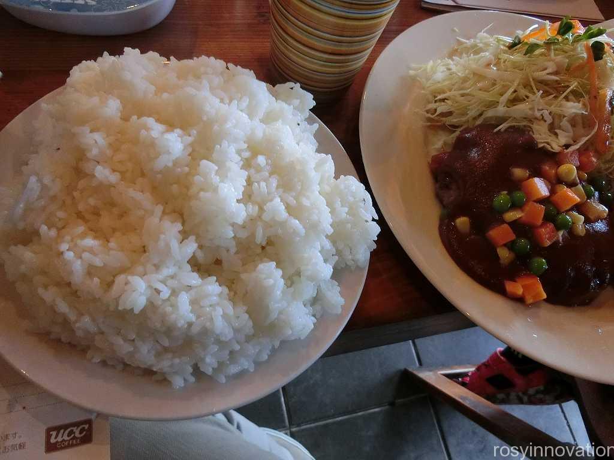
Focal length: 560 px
The gray floor tile located at 349,383, length end to end? Tell me briefly.
around 280 mm
Camera distance of the gray floor tile located at 349,383? Tell me briefly.
Looks like 1155 mm.
